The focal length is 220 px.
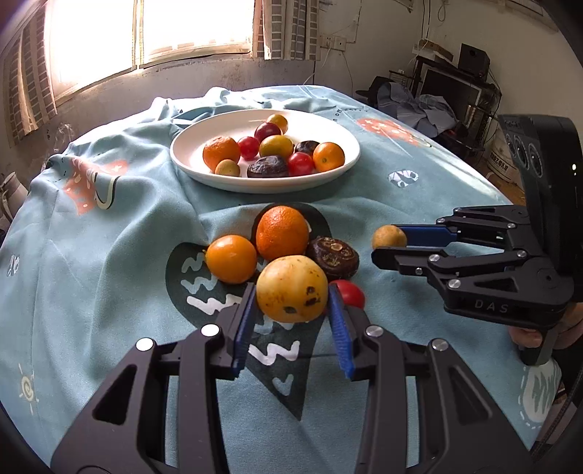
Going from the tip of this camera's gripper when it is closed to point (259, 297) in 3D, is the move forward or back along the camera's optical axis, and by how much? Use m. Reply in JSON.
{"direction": "back", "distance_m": 0.021}

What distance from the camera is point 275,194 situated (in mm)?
227

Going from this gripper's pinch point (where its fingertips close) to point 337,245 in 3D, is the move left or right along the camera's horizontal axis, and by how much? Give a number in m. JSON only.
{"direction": "right", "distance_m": 0.036}

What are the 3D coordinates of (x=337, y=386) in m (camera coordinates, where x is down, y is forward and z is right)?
(0.096, 0.113, 0.028)

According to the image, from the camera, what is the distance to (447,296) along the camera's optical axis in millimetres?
92

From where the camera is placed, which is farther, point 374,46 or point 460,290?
point 374,46

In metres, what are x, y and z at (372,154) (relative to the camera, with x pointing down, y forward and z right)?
(-0.117, 0.313, 0.123)

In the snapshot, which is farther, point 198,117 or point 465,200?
point 198,117

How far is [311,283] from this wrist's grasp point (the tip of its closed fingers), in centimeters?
2.8

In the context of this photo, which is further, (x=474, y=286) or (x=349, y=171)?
(x=349, y=171)

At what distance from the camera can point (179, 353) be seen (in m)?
0.066

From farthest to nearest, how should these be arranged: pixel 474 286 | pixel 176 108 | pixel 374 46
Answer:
pixel 374 46 > pixel 176 108 > pixel 474 286

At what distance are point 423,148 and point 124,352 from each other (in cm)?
51.5

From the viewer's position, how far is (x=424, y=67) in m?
1.031

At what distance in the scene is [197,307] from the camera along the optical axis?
145 millimetres

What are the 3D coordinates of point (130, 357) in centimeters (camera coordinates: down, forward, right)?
(4.3, 5.3, -5.5)

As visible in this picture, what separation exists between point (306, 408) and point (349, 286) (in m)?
0.086

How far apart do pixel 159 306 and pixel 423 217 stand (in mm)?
278

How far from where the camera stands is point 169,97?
2.630ft

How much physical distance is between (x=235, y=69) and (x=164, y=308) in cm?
112.6

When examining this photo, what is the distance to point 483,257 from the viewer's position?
0.094 metres

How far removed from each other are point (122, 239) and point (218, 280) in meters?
0.091

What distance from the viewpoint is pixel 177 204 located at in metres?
0.171

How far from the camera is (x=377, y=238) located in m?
0.161

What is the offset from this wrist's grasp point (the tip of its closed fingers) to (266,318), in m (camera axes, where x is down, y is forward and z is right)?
(0.025, 0.015, -0.017)

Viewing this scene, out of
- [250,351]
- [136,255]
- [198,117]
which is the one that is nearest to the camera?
[250,351]

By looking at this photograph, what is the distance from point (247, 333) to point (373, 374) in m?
0.053
